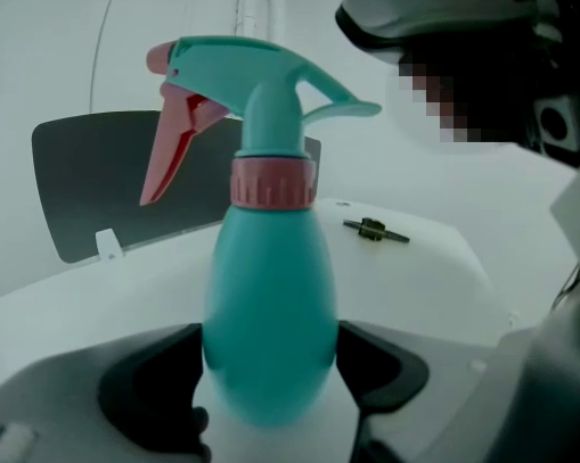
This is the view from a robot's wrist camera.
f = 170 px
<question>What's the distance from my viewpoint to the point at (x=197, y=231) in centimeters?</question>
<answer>36.1 cm</answer>
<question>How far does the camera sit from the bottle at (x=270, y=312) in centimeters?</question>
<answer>5.3 cm</answer>
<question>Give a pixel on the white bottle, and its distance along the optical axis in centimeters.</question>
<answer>no white bottle visible</answer>
